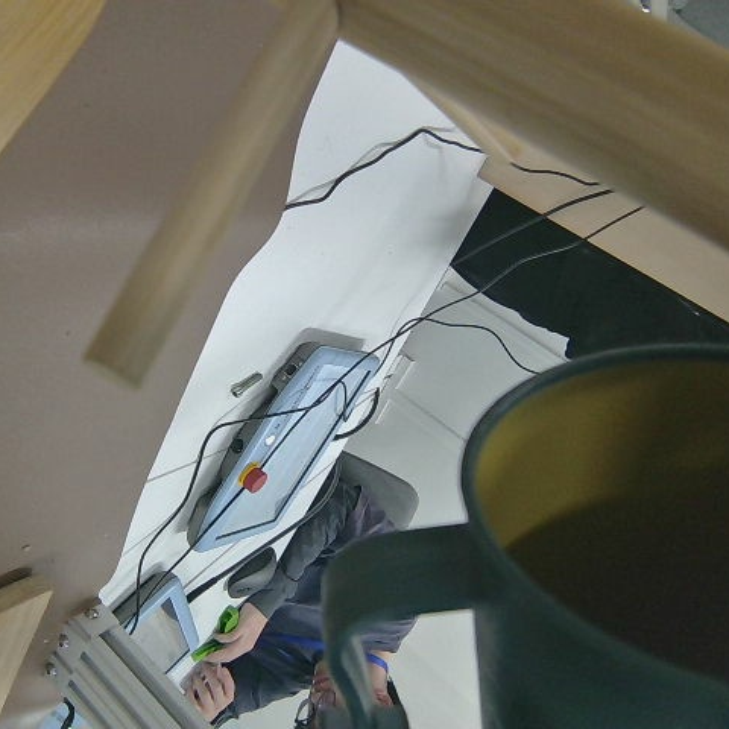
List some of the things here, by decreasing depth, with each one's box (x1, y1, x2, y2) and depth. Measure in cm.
- gray chair: [226, 453, 418, 598], 154.1 cm
- aluminum profile frame: [47, 603, 210, 729], 48.8 cm
- wooden board: [87, 0, 339, 386], 11.7 cm

